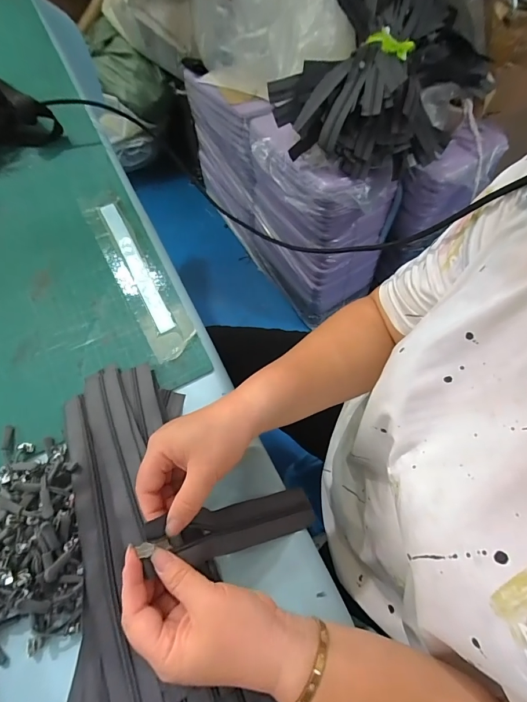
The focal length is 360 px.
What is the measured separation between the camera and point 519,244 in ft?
0.746

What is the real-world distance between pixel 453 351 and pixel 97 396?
0.345 metres

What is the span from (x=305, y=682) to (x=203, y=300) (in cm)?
113.3

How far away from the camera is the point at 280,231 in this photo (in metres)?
1.092

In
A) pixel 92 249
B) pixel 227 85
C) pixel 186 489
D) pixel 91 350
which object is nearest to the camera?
pixel 186 489

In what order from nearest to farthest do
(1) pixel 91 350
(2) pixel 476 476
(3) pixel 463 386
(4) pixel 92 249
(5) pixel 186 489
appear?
(2) pixel 476 476, (3) pixel 463 386, (5) pixel 186 489, (1) pixel 91 350, (4) pixel 92 249

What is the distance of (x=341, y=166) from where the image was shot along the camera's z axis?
839 mm

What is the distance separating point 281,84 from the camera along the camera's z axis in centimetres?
79.1

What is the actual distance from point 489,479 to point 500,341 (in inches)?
3.46

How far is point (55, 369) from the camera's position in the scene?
41.4 cm

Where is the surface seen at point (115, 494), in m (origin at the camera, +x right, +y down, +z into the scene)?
(-0.139, 0.135, 0.345)

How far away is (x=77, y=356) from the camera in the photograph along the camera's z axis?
420 mm

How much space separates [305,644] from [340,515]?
0.201m

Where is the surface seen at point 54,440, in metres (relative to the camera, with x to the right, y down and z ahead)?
(-0.214, 0.093, 0.381)

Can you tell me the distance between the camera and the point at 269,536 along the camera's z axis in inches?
12.96

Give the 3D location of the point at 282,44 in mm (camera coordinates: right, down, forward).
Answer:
(42, -653, 788)

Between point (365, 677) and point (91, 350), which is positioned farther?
point (91, 350)

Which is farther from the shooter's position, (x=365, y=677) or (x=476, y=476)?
(x=365, y=677)

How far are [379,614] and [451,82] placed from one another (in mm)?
1044

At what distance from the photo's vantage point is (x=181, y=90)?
123.9 cm

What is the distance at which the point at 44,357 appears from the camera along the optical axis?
0.420 metres

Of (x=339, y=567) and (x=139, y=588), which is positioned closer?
(x=139, y=588)

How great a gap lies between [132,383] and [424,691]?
1.194ft
